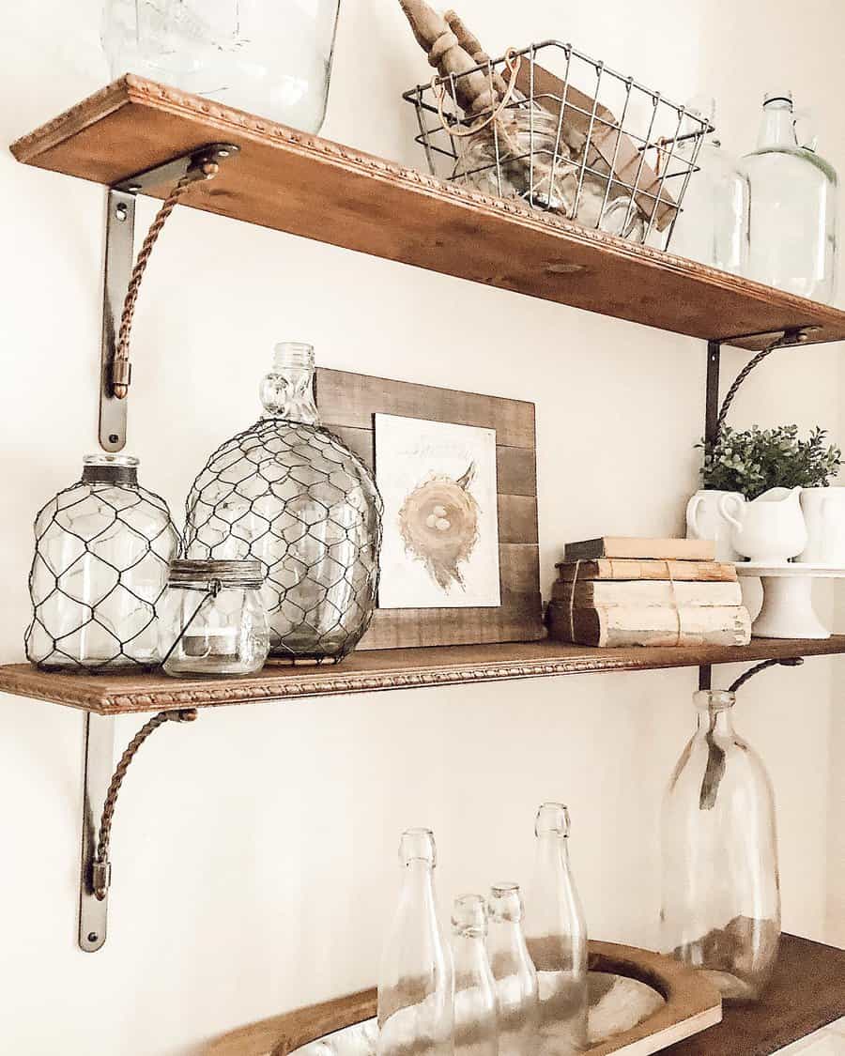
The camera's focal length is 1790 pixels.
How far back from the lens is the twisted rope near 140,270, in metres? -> Roughly 1.67 m from the viewpoint.
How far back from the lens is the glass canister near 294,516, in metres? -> Roughly 1.69 m from the viewpoint.
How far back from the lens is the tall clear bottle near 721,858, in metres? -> Roughly 2.16 m from the viewpoint.
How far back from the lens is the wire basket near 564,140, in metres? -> Roughly 1.94 m from the viewpoint.
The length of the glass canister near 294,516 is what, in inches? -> 12 in end to end.
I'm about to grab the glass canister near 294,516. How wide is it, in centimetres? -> My estimate is 19 cm.
